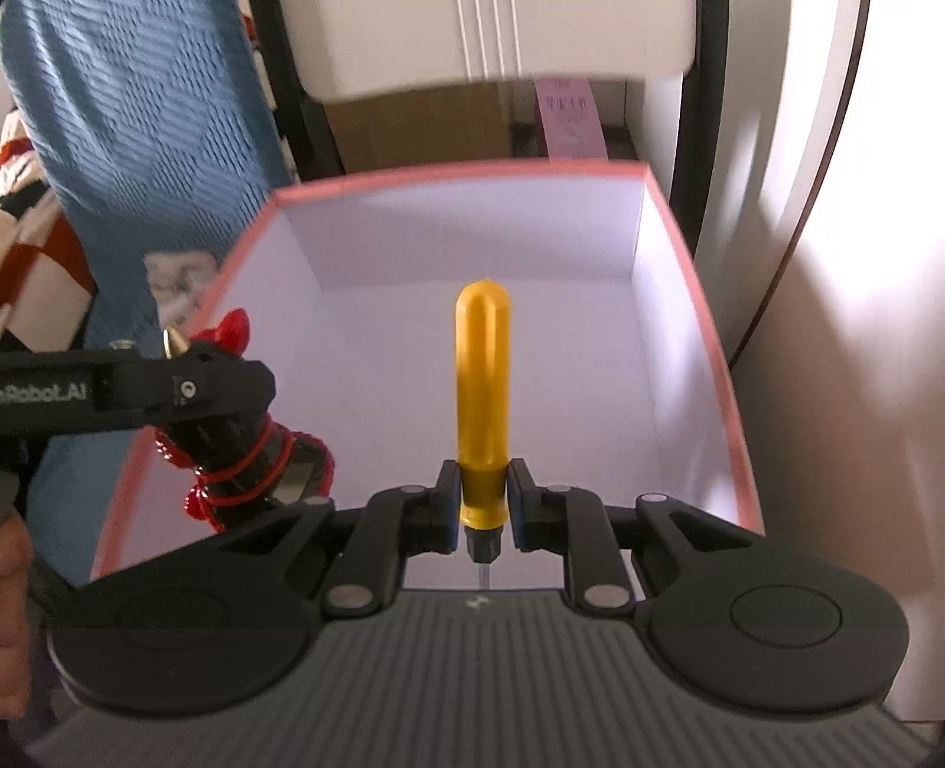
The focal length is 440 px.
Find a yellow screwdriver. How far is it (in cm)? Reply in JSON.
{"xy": [484, 308], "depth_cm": 10.8}
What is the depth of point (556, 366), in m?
0.314
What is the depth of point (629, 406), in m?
0.290
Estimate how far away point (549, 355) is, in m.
0.320
